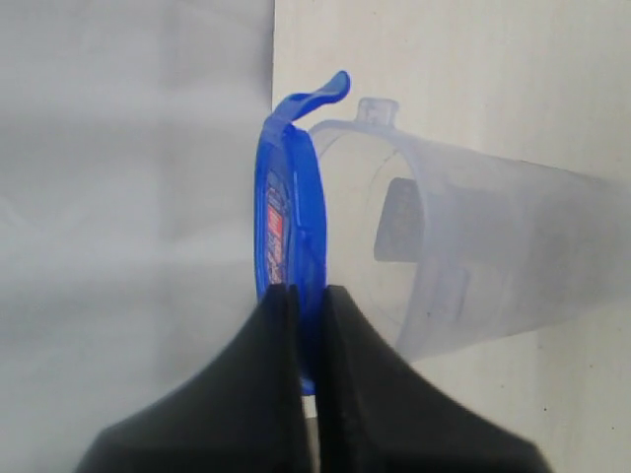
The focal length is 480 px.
(1) Find out if point column 175, row 89 is farther than 40 inches from the camera
Solution: No.
(2) How far away does point column 275, row 48 sit from the point where this was shot? Roughly is fine. Answer in a sentence.
Solution: The picture puts point column 275, row 48 at a depth of 20 inches.
(3) how far away is point column 585, row 135 from the camera in this shot
Roughly is fine. Answer in a sentence.
Solution: Along the camera's viewing axis, point column 585, row 135 is 10 inches out.
(4) What distance separates point column 524, row 349 from the camera? Roughly is fine. Answer in a sentence.
Solution: Measured from the camera, point column 524, row 349 is 11 inches away.
(5) depth from camera for point column 445, row 15
Roughly is fine. Answer in a sentence.
Solution: In this image, the depth of point column 445, row 15 is roughly 13 inches.
